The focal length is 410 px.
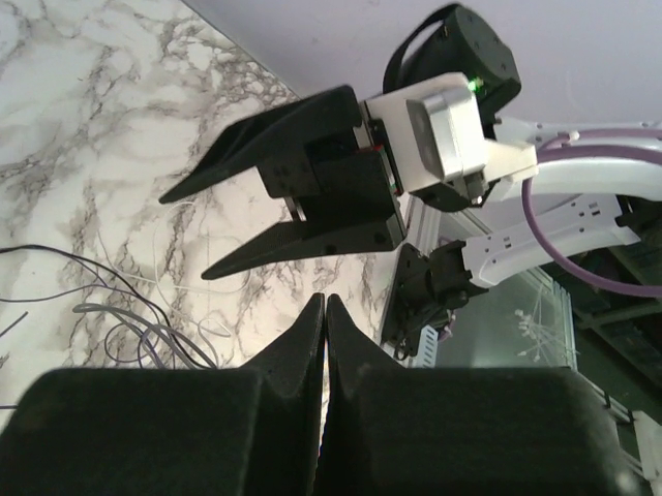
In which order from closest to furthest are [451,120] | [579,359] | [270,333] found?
[451,120] → [270,333] → [579,359]

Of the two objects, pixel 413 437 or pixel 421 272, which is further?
pixel 421 272

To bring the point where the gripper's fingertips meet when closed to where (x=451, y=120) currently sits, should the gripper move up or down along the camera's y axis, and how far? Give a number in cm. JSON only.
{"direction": "up", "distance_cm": 7.9}

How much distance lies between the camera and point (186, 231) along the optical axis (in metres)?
0.501

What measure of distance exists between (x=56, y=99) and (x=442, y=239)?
679 millimetres

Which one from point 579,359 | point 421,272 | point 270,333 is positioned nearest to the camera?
point 270,333

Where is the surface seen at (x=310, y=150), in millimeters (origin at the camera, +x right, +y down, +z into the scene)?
(-13, -65, 264)

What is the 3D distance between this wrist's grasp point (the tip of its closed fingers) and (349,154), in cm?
12.5

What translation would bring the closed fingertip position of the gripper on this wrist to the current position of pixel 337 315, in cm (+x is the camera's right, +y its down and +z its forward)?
(0.8, 0.1, -3.3)

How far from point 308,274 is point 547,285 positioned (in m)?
0.725

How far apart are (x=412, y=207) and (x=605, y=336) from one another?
110.78 inches

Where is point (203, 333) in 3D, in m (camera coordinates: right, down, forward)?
(-0.147, 0.097, 0.466)

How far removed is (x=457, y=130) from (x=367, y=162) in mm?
62

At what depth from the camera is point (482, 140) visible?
0.198 m

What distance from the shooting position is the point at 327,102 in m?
0.217

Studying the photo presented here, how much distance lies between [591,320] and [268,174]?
3122 millimetres

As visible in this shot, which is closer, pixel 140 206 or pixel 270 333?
pixel 140 206

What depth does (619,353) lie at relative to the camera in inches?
118.40

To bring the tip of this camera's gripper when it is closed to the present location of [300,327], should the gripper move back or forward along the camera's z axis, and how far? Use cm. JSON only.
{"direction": "back", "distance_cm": 4.1}

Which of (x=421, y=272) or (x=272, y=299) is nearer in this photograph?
(x=272, y=299)

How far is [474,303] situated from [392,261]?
219 mm

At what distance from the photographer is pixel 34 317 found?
37.8cm

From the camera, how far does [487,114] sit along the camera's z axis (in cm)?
26.5

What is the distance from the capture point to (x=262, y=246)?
0.873 ft

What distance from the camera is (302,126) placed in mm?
226

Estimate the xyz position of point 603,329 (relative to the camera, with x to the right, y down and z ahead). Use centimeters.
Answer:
(191.3, 55.9, 281.2)

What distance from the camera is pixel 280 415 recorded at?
1.79 inches
